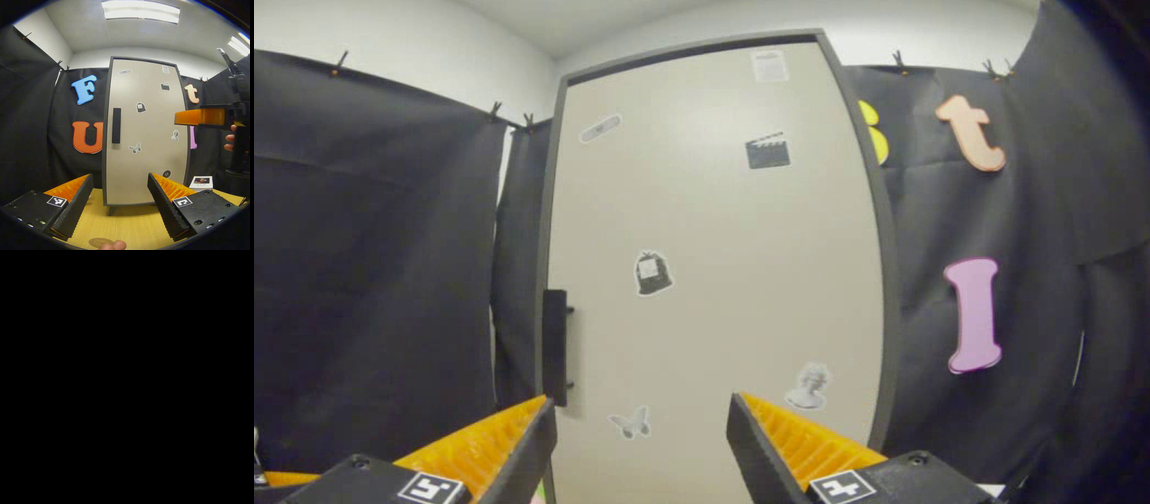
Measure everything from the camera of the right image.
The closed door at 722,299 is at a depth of 0.35 metres.
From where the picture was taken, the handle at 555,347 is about 0.39 metres away.
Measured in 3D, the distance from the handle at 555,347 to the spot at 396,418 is 0.82 metres.
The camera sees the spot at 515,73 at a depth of 1.54 metres.
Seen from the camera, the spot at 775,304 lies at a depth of 0.34 metres.
